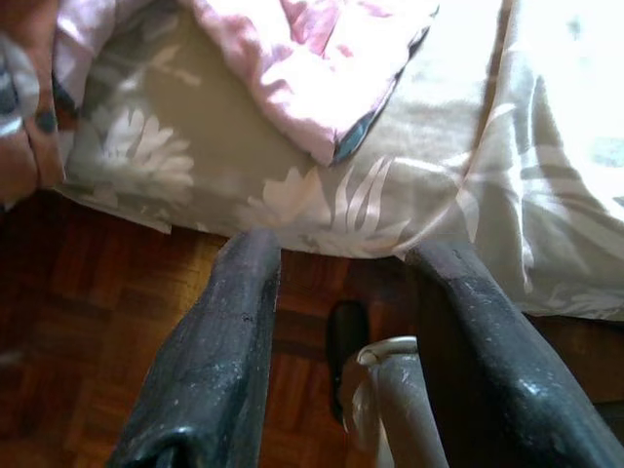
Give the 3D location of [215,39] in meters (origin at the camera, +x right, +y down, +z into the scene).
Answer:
(-0.055, -0.110, 0.223)

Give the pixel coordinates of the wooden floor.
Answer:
(87, 322)

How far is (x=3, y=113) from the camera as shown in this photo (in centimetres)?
21.8

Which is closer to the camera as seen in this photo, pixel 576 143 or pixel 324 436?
pixel 576 143

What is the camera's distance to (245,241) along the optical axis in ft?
0.295

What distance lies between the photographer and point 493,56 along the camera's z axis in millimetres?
254

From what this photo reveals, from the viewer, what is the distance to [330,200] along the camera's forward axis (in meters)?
0.279

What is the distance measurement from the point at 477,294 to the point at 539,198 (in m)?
0.228

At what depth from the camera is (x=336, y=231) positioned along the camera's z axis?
30.0 cm

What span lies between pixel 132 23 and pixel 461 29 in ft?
0.709

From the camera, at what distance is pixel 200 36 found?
9.97 inches

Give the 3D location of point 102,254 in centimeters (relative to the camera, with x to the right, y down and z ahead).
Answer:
(-37.0, 3.9, 69.1)

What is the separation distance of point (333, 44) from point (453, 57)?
0.081m

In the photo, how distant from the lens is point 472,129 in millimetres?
254

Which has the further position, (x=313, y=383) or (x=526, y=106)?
(x=313, y=383)

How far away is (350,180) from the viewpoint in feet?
0.888

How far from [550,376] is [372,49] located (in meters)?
0.232

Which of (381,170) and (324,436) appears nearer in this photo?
(381,170)
